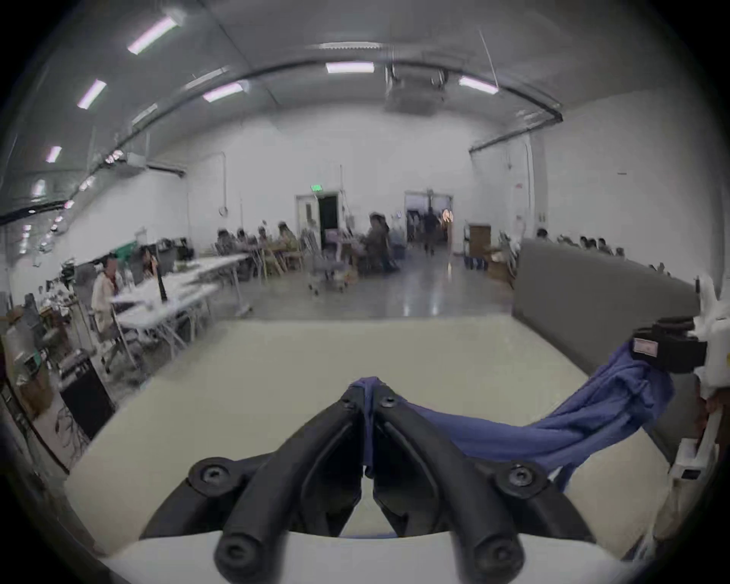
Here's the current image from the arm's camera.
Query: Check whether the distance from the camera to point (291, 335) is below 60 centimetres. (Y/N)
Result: N
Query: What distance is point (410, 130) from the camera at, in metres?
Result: roughly 5.800 metres
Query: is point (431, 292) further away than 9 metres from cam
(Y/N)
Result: N
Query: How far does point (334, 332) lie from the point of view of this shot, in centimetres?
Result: roughly 116.2 centimetres
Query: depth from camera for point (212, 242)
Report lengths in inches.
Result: roughly 252.0 inches
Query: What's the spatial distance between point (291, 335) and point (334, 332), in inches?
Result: roughly 9.3 inches
